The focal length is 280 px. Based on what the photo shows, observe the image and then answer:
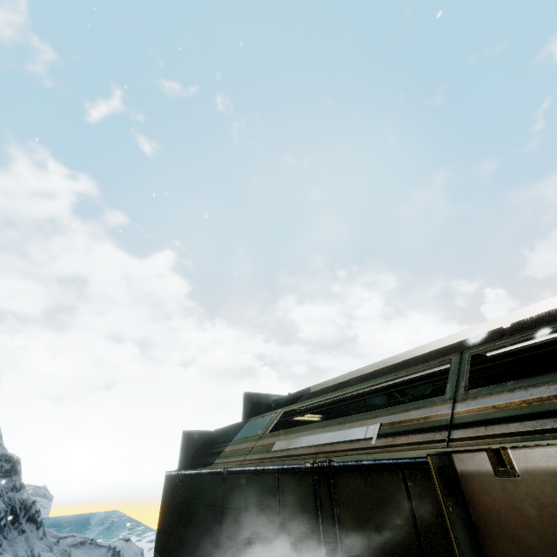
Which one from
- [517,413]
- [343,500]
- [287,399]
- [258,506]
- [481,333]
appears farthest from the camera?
[287,399]

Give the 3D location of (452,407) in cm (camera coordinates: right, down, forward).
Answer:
(155, 115, 248)

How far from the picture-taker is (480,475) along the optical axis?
6.27 feet

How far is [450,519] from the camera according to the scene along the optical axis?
1842mm

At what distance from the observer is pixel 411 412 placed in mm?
2803

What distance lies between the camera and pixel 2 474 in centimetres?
864

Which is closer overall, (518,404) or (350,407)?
(518,404)

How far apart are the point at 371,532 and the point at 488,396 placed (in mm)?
1445

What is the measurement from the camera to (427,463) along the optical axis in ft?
6.54

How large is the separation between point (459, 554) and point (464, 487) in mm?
391

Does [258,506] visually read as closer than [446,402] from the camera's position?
No

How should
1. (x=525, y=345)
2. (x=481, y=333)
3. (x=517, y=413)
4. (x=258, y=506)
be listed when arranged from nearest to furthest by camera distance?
(x=517, y=413), (x=525, y=345), (x=258, y=506), (x=481, y=333)

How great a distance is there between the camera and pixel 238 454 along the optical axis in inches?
198

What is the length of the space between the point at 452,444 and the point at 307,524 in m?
1.68

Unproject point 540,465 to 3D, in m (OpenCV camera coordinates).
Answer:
(1.57, 1.11, 1.66)

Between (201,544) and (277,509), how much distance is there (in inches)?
92.9

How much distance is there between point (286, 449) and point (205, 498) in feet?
6.69

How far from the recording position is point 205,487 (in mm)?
4840

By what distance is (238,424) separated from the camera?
22.3 feet

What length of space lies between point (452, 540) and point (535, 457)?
739 millimetres

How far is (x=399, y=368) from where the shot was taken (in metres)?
5.26

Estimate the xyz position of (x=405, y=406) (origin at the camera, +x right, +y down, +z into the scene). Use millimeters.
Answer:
(1337, 1355, 2939)

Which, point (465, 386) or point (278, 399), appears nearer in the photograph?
point (465, 386)
